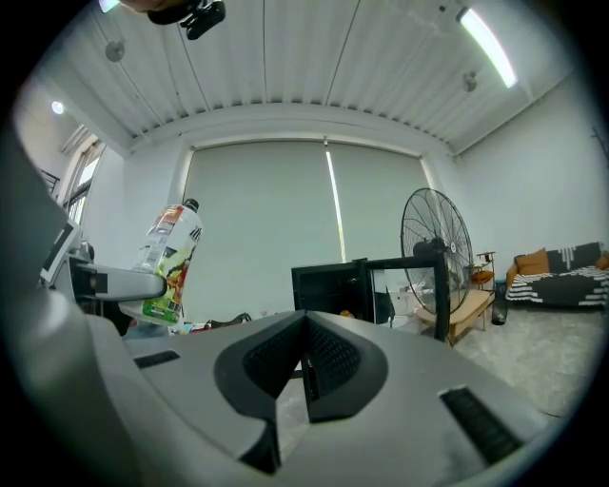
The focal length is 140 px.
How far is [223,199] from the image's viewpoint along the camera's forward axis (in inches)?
56.94

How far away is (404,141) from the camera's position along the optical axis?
173.7cm

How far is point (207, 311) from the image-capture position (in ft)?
4.07

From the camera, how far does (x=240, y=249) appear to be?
1388mm

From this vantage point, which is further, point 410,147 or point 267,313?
point 410,147

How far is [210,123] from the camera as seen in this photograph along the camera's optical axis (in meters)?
1.31

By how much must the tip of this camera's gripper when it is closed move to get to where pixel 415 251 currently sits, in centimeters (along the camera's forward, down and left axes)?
(74.8, 2.7, -78.2)

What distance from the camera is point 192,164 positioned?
1467mm

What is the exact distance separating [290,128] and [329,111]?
1.827 feet

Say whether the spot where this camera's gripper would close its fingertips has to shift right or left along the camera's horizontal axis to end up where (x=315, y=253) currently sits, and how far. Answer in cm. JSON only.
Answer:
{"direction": "right", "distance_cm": 12.1}

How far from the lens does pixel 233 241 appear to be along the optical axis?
1.39m

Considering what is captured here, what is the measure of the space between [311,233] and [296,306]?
36.37 inches

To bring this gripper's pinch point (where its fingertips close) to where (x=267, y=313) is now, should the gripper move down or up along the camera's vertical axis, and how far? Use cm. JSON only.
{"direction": "down", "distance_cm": 68.3}

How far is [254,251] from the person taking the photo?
140.2 centimetres

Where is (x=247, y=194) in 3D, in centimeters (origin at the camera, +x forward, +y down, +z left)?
(148.6, -50.5, 62.5)

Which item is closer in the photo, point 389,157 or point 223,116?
point 223,116

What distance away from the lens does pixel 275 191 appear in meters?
1.53

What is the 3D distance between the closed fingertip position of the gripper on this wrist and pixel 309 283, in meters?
0.63

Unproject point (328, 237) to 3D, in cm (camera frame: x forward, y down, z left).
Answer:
(151.4, -3.0, -26.1)

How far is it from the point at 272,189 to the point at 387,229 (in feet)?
4.76

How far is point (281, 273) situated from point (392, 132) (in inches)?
99.28

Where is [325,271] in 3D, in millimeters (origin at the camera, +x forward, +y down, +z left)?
(714, 160, -110)

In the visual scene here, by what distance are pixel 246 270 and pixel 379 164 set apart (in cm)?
220.0

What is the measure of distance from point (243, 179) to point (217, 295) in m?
1.30
